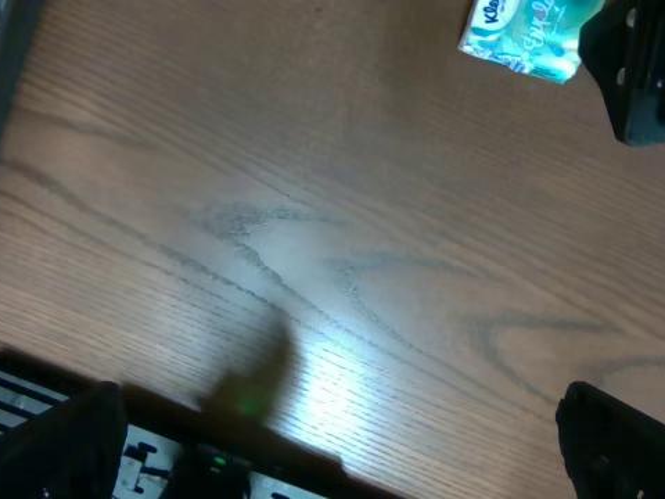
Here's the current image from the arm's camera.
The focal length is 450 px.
Is point 506,204 less than 40 centimeters from the camera? yes
Estimate depth: point 412,32. A rough figure will do. Tell me briefly. Depth: 30 centimeters.
Quick one: depth of point 118,363? A rough figure will do. Tell me briefly. Maybe 36 centimeters.
